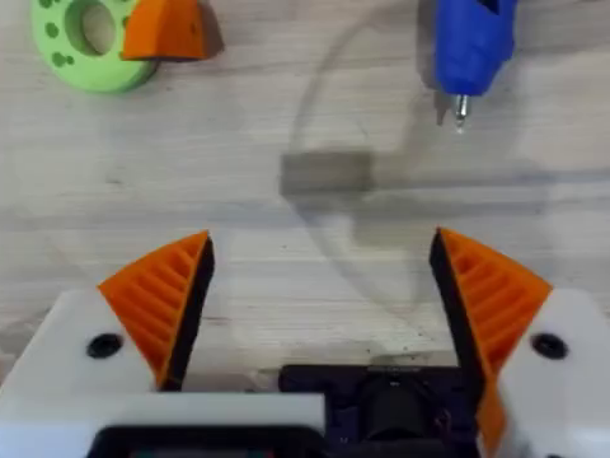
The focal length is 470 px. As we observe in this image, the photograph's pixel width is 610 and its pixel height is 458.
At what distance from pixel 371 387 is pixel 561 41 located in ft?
0.955

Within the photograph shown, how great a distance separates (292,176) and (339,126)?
5.2cm

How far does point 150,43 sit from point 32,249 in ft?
0.809

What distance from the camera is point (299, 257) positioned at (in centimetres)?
37.7

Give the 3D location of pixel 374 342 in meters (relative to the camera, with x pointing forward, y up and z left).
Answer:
(0.393, -0.096, -0.059)

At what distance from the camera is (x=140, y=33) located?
26.1cm

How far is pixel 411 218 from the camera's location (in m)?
0.353

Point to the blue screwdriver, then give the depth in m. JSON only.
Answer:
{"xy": [470, 46], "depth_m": 0.270}

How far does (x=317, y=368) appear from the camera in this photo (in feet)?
1.323

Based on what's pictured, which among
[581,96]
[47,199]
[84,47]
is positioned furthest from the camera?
[47,199]

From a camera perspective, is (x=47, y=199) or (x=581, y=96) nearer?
(x=581, y=96)

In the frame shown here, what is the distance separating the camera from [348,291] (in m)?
0.381

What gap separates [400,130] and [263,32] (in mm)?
119

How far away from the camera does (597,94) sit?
30.8cm

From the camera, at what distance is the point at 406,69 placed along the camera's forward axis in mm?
320

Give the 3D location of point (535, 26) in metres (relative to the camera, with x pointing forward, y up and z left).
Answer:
(0.300, 0.133, -0.152)

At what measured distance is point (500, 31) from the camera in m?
0.267

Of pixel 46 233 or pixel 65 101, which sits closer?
pixel 65 101
